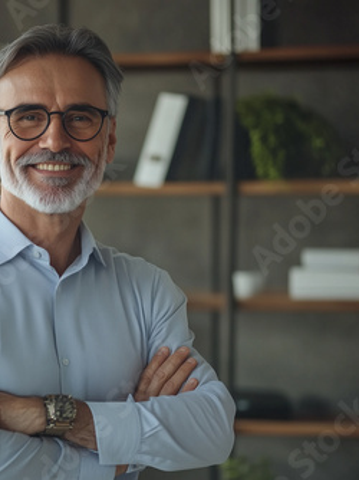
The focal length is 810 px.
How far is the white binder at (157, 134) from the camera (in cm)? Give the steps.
Opposite edges: (174, 93), (146, 188)
True span ~ 36.9 cm
Apparent span = sqrt((174 - 146)**2 + (188 - 93)**2) = 99 px
Depth = focal length * true span / apparent span = 810 * 36.9 / 99 = 301.9 cm
